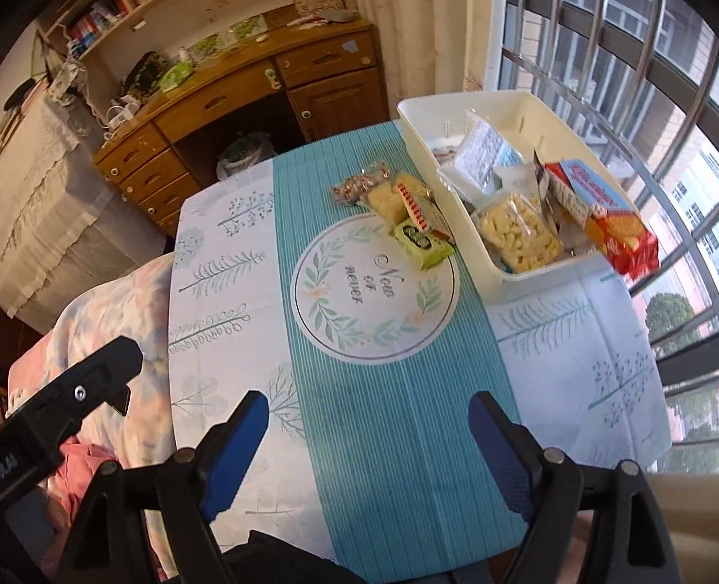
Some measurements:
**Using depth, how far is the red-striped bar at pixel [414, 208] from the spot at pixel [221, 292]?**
That's roughly 0.282 m.

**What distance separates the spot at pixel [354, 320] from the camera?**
Somewhere near 0.339 m.

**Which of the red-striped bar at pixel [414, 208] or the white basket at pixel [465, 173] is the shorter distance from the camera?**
The white basket is the nearer one.

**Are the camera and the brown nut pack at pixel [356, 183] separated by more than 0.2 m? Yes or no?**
Yes.

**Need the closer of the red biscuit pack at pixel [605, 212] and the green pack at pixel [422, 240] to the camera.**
It looks like the red biscuit pack is nearer.

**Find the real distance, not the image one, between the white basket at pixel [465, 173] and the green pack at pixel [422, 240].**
Approximately 0.099 m.

